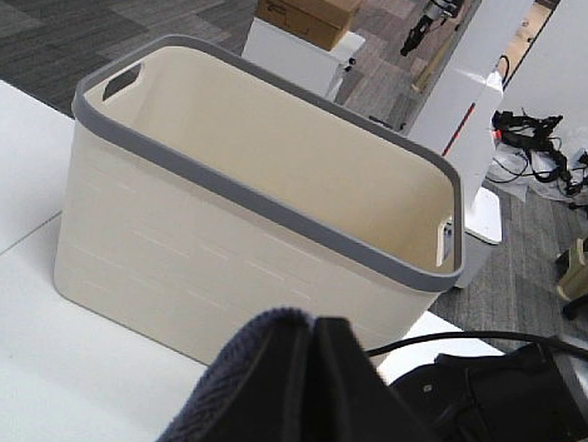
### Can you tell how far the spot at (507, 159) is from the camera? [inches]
126.1

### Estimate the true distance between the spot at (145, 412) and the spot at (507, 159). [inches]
117.3

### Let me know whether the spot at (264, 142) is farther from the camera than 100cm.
no

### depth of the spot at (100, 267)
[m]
0.561

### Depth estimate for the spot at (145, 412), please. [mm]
536

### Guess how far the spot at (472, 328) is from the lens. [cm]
205.5

